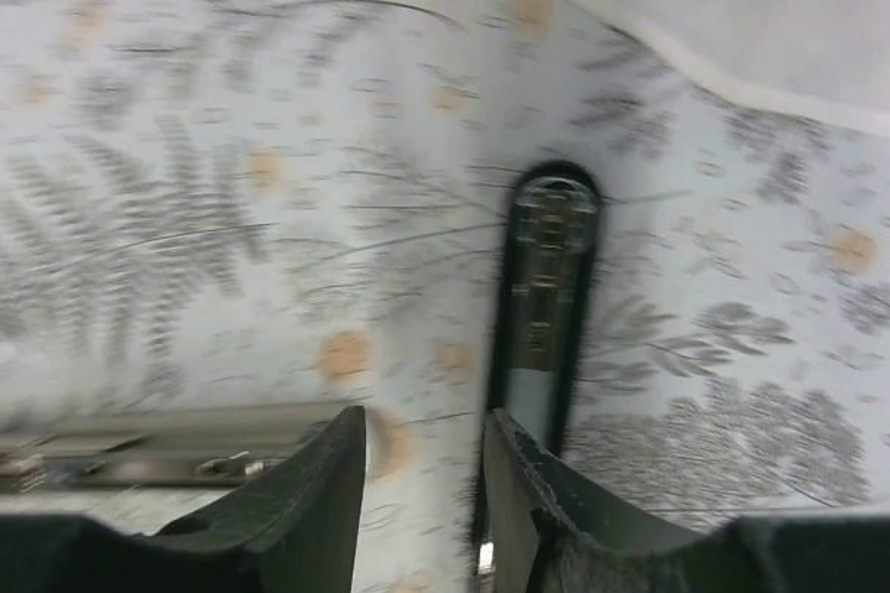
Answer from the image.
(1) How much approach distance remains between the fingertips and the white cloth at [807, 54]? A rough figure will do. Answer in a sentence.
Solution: That'd be 0.11 m.
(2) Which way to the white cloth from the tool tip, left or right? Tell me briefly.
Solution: right
